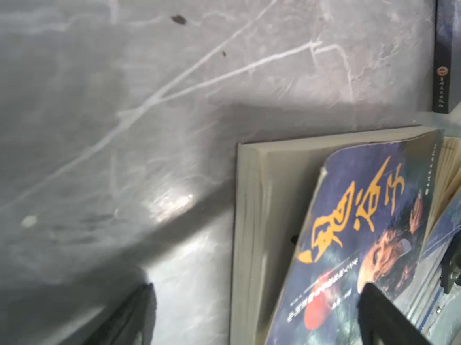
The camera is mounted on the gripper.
**Question:** Please estimate the fingertips' distance from the cover seen at [362, 235]. In cm, please.
**Answer:** approximately 8.5 centimetres

